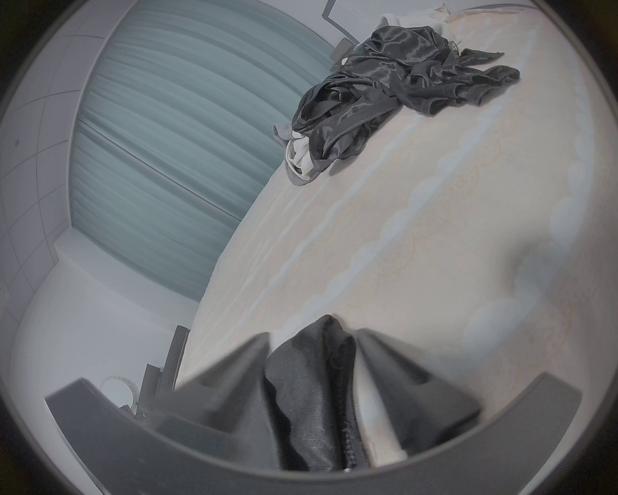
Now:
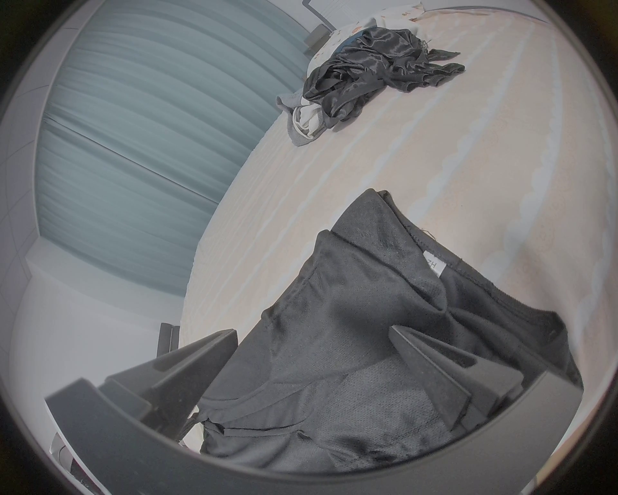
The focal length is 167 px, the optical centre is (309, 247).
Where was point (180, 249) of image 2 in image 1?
[202, 259]
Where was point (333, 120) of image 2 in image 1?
[322, 162]
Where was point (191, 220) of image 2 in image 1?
[214, 233]
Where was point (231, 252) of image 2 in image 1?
[226, 292]
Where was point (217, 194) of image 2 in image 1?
[239, 210]
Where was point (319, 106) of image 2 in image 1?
[308, 141]
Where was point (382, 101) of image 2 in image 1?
[393, 132]
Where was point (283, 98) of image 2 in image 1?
[278, 128]
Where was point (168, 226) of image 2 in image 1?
[191, 236]
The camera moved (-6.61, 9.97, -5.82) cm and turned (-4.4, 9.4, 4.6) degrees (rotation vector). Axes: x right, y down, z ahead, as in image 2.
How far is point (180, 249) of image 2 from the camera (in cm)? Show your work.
Same point in image 1: (202, 259)
Lens distortion: too large to triangulate
Estimated depth ≈ 165.6 cm
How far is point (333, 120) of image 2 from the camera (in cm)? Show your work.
Same point in image 1: (322, 162)
Lens distortion: too large to triangulate
Estimated depth ≈ 24.9 cm
